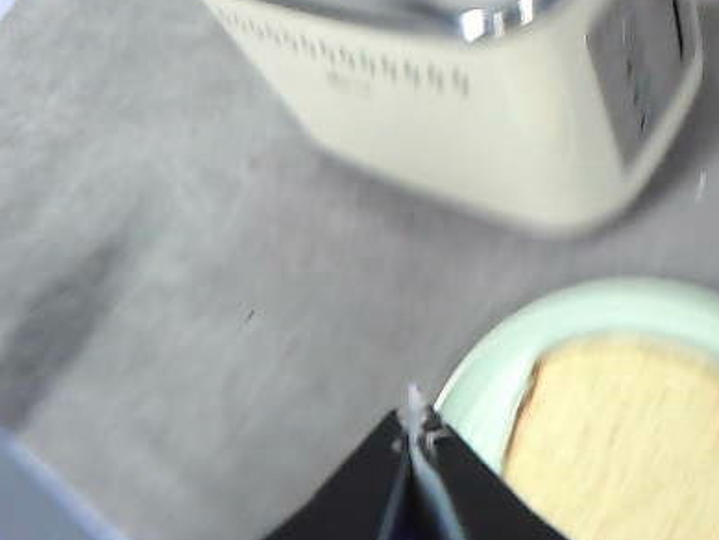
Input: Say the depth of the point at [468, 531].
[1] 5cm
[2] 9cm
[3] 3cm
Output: 2
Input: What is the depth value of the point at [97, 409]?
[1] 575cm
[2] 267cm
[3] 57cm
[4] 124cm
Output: 3
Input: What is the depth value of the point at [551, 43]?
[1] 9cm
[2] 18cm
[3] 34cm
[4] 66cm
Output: 3
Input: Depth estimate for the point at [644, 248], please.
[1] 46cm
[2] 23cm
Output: 1
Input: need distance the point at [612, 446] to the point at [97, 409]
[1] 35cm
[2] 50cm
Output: 1
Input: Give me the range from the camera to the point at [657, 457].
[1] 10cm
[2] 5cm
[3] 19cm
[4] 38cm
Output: 4
